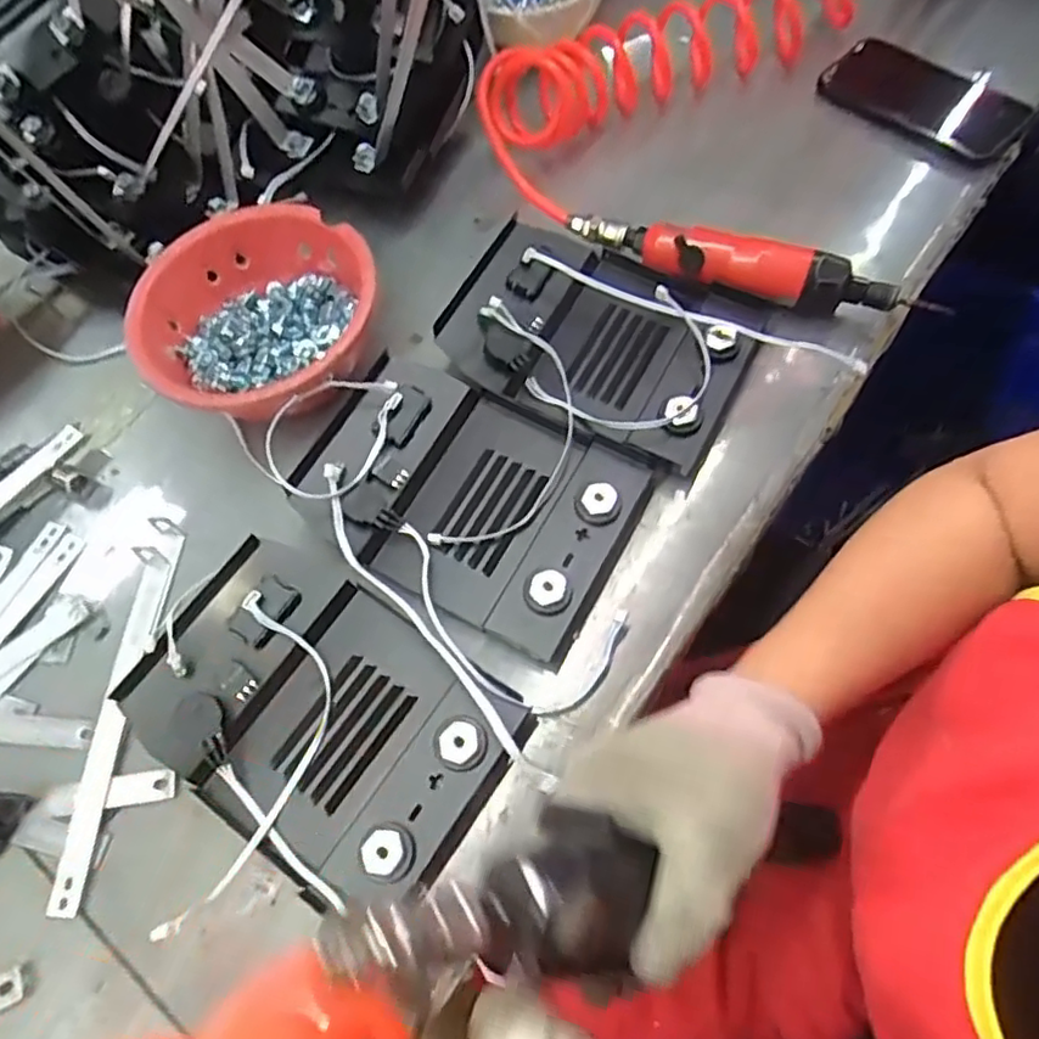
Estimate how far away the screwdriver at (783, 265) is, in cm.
52.1
